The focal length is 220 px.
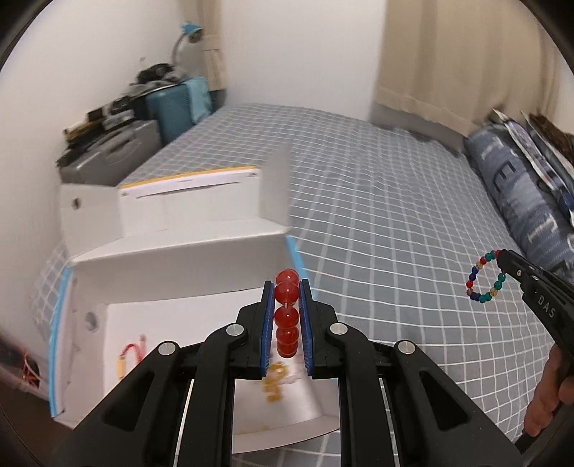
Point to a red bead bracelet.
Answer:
(287,316)

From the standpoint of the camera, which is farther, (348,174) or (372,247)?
(348,174)

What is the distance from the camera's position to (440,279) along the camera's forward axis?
38.0cm

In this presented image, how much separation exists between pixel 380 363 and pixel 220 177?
1.523ft

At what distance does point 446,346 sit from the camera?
27.0 centimetres

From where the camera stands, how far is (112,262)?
0.229 meters

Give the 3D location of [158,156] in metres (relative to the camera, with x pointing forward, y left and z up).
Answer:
(0.711, 0.491, 0.305)

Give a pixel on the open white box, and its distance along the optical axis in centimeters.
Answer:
[179, 266], 26.9 centimeters

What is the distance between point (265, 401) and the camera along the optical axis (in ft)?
0.746

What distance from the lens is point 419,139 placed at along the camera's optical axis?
2.971ft

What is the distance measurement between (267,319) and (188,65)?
1.396 meters

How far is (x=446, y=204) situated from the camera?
0.616 m

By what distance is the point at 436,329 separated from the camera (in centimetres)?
29.7

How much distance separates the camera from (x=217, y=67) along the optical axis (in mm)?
871

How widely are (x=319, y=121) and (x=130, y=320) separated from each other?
3.434 ft

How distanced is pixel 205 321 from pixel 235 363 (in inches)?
10.82

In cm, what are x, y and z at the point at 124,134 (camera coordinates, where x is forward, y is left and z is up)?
(61.7, 62.4, 39.1)

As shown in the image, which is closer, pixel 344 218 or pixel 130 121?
pixel 344 218

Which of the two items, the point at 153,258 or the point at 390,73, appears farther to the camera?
the point at 390,73
